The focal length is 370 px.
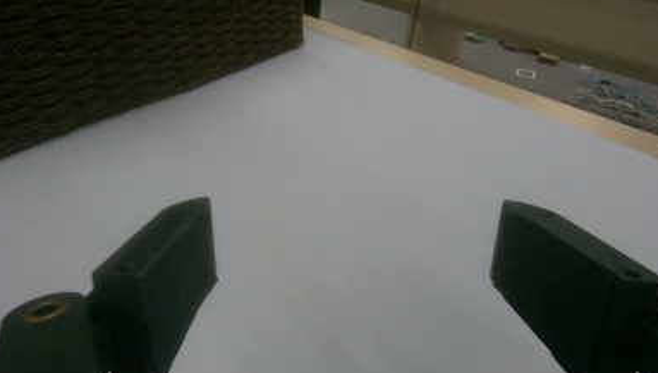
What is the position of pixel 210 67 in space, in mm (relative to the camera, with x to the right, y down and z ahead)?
(-130, -130, 407)

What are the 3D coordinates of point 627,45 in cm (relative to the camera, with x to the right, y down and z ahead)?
(98.4, -46.5, 125.9)

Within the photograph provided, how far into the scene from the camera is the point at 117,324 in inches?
2.58

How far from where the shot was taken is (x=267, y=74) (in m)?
0.438

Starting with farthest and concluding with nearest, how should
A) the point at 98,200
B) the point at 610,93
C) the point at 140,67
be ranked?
the point at 610,93, the point at 140,67, the point at 98,200

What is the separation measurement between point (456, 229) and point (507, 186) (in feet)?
0.239

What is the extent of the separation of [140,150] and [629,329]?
334 mm

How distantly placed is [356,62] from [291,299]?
1.137 ft

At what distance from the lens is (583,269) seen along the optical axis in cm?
7.3

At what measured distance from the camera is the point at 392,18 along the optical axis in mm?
2114

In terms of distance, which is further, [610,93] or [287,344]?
[610,93]

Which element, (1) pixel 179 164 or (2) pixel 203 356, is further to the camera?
(1) pixel 179 164

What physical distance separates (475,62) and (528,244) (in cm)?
224.4

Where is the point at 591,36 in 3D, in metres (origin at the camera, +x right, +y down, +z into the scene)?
(0.904, -0.515, 1.311)

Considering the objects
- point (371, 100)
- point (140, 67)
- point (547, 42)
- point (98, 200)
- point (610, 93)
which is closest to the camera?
point (98, 200)

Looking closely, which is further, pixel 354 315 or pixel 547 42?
pixel 547 42

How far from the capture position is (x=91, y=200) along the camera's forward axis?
0.268 meters

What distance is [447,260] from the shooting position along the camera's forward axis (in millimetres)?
244

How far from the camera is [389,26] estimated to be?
2160 mm

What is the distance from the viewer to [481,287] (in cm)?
22.9

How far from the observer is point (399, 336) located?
7.97 inches

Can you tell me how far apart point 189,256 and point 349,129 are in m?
0.286

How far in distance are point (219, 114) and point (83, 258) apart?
0.608 ft
